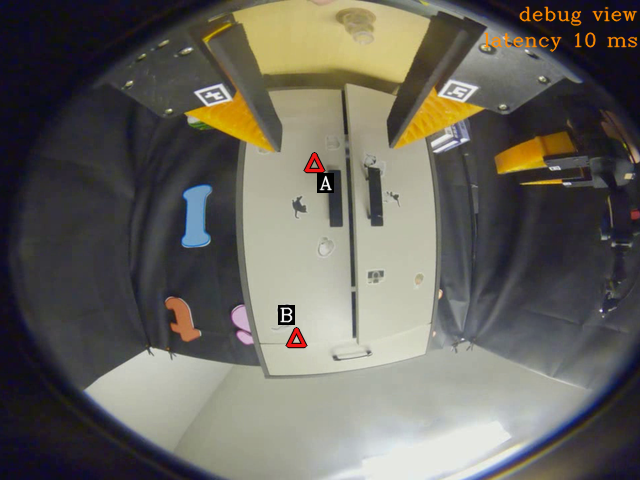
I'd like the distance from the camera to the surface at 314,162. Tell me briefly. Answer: Depth: 49.0 centimeters.
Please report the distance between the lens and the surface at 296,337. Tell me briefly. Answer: Maybe 52.5 centimeters.
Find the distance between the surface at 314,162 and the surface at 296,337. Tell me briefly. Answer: Estimated: 52.0 centimeters.
